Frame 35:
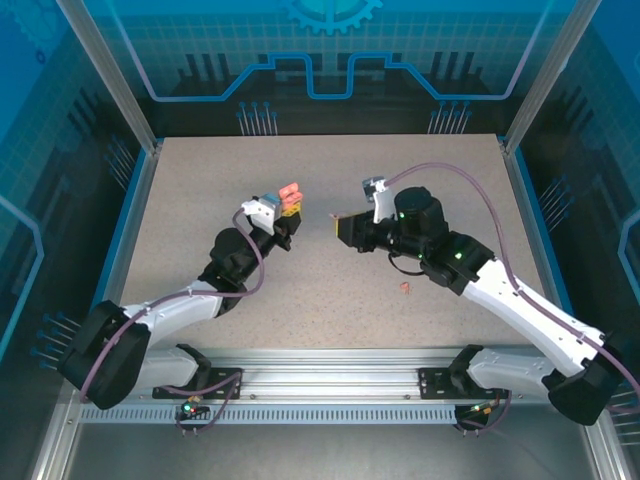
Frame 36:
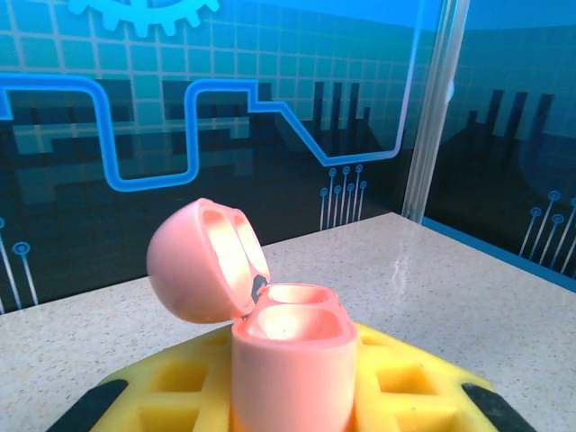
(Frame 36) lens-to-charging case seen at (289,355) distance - 49 mm
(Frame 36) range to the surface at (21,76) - 392 mm
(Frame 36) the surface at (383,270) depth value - 608 mm
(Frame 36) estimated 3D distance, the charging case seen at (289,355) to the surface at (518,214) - 783 mm
